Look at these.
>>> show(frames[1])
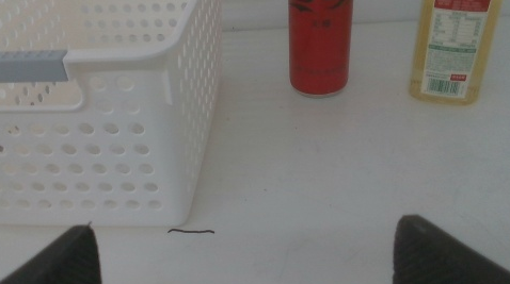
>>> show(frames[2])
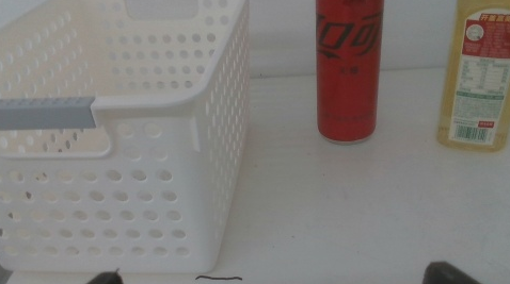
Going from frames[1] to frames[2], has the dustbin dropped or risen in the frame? Dropped.
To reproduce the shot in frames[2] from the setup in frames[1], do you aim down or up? Up.
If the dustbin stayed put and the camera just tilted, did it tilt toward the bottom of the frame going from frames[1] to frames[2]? No.
